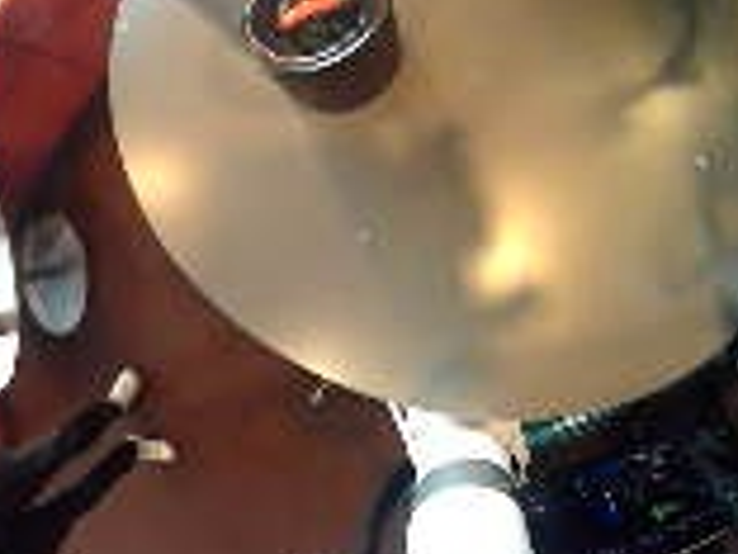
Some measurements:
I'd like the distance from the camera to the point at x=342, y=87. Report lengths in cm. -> 26.1
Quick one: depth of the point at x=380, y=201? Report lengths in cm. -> 31.7
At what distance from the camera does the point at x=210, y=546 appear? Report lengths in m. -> 1.312
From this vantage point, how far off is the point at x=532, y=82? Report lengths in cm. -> 28.7
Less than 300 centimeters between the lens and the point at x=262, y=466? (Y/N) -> Y.
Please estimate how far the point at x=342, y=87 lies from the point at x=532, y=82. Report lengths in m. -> 0.171
